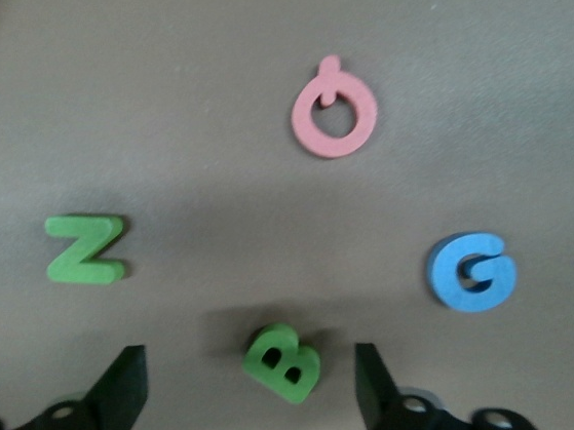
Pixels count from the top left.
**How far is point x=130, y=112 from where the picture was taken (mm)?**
169 millimeters.

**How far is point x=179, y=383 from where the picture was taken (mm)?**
181 millimeters.

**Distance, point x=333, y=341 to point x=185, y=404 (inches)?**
3.0 inches.

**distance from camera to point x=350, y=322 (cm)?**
17.1 centimeters.

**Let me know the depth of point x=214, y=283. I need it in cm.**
17.4 centimeters.

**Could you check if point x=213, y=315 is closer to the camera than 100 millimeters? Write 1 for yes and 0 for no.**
0

